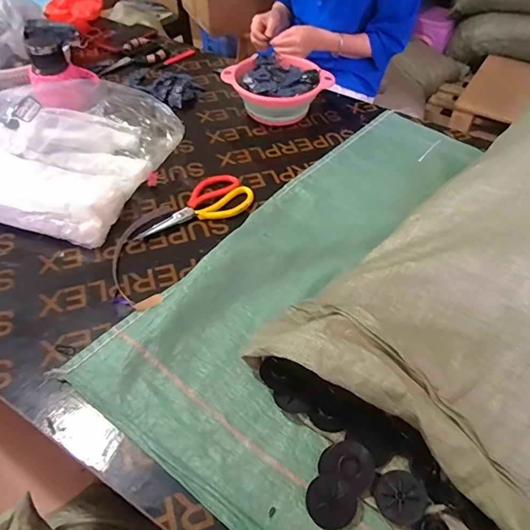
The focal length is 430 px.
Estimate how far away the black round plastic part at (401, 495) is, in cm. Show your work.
Endpoints: (401, 469), (401, 527)
Real size ≈ 5.9 cm
Size in the image = 527 − 469 = 58 px
Distance = focal length × real size ÷ size in the image = 430 × 5.9 ÷ 58 = 43.7 cm
